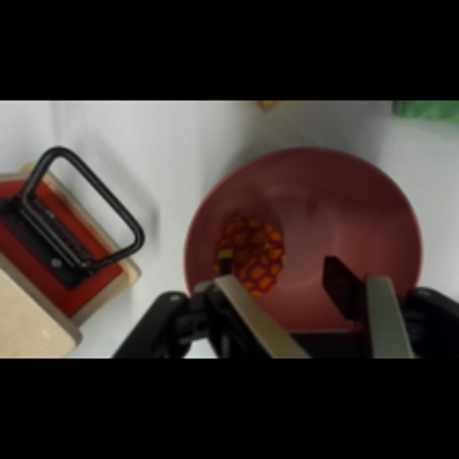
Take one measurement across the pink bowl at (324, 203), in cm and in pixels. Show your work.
Actual size ≈ 16.6 cm
Edge pixels: (207, 197), (416, 282)
Size in pixels = √((416 - 207)² + (282 - 197)²) = 226 px
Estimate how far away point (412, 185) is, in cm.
22.0
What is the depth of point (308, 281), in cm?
24.3
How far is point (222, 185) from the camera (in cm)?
17.5
